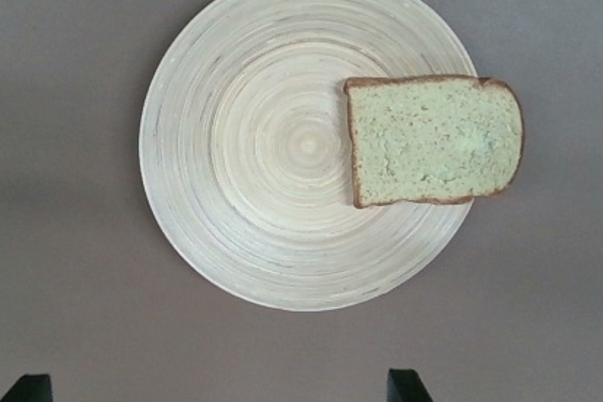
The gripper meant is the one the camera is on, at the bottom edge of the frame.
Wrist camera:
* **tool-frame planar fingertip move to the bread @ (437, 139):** 161 mm to the right; 59 mm up
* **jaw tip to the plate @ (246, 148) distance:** 357 mm
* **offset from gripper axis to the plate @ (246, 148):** 2 mm to the left; 50 mm up
